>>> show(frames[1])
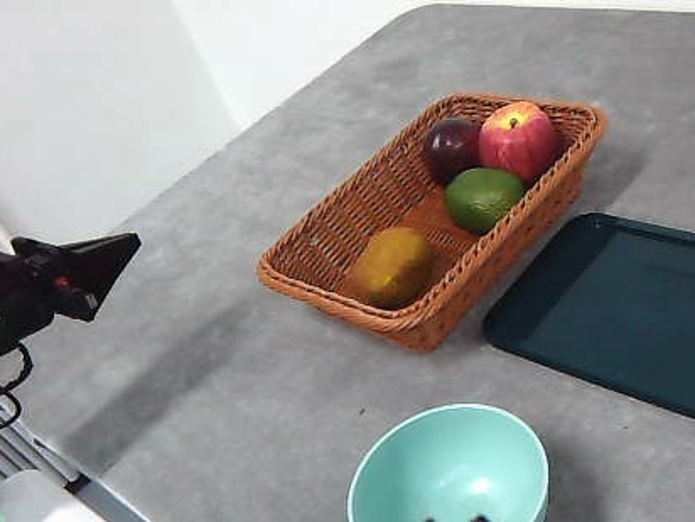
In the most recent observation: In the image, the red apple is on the right.
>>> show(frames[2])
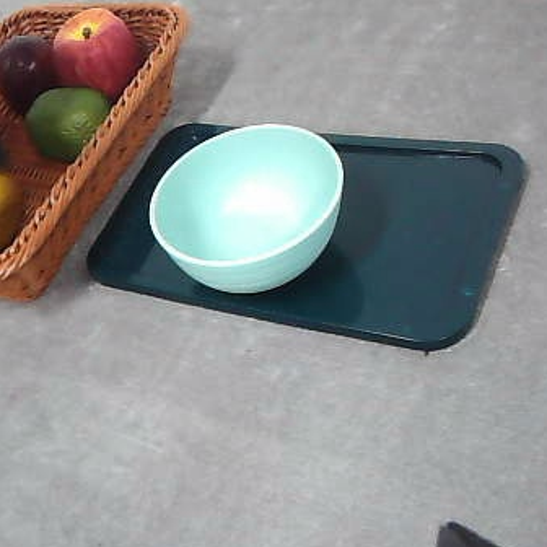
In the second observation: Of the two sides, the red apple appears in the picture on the left.
